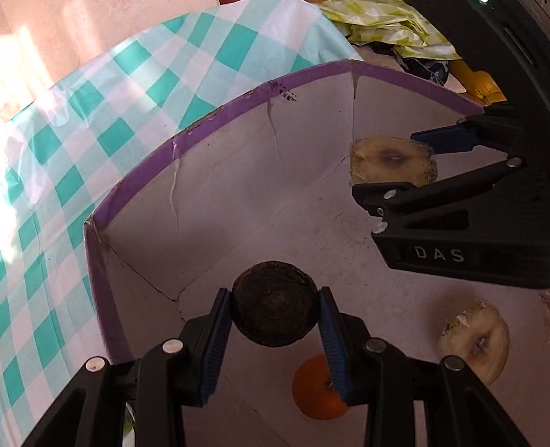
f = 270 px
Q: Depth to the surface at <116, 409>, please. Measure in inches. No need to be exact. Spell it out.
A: two inches
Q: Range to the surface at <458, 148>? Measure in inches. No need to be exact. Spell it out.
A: six inches
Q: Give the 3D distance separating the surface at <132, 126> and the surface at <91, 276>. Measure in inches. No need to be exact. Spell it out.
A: fourteen inches
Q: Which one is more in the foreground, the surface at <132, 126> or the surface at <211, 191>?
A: the surface at <211, 191>
